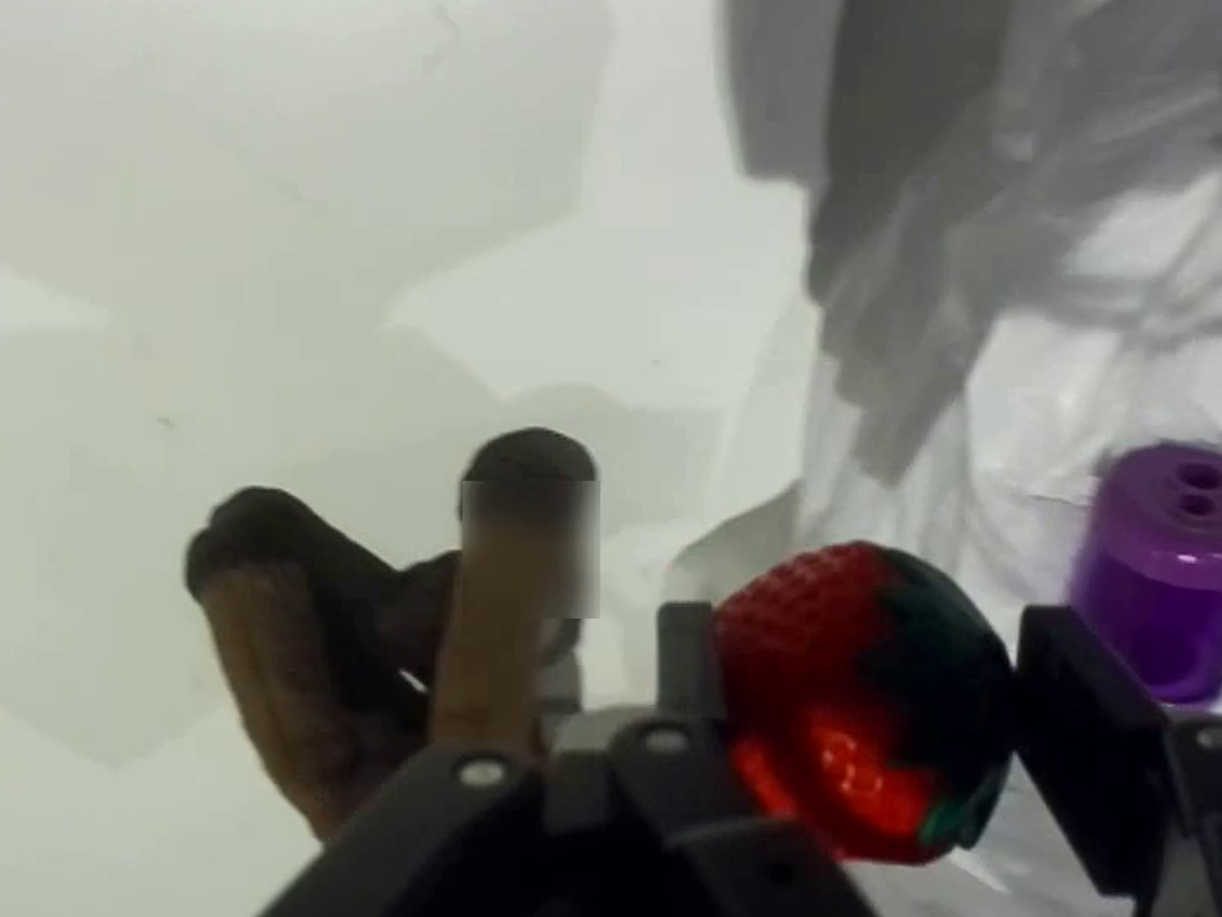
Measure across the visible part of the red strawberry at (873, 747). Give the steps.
Real size ≈ 4.4 cm
Opposite edges: (850, 542), (886, 862)
Apparent size = √((886 − 850)² + (862 − 542)²) = 322 px
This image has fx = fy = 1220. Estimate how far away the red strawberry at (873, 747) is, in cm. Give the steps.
Distance from the camera = focal length × real size ÷ apparent size = 1220 × 4.4 ÷ 322 = 16.7 cm
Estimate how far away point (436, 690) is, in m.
0.296
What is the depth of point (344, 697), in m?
0.319
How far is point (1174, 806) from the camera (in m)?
0.114
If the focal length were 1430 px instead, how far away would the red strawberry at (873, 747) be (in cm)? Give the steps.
Distance from the camera = focal length × real size ÷ apparent size = 1430 × 4.4 ÷ 322 = 19.5 cm
